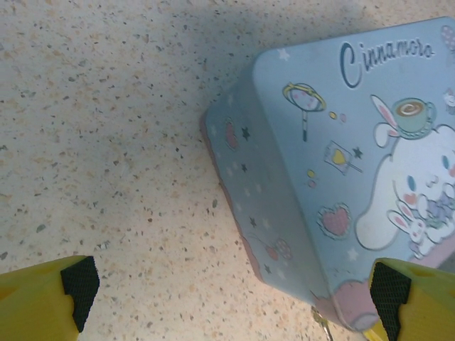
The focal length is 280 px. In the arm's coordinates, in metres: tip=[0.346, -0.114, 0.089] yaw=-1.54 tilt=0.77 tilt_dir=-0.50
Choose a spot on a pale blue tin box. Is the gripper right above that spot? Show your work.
Pale blue tin box: pixel (330, 138)
Where the gripper would land: (174, 248)
Offset right in the image ≈ 0.050 m
Offset up in the image ≈ 0.053 m
Image right, in the arm's axes = (cos(yaw), sin(yaw)) = (cos(-1.54), sin(-1.54)) = (0.031, -1.000)
Image up, in the arm's axes = (-sin(yaw), cos(yaw)) = (1.000, 0.031)
Move = offset right * image right + offset up * image up = 0.050 * (0.031, -1.000) + 0.053 * (1.000, 0.031) = (0.055, -0.048) m
Target = tip + move = (0.346, -0.114) + (0.055, -0.048) = (0.401, -0.162) m
Length of the move = sqrt(0.055^2 + (-0.048)^2) = 0.073 m
Lined up (within 0.02 m)? 0.073 >= 0.02, so no
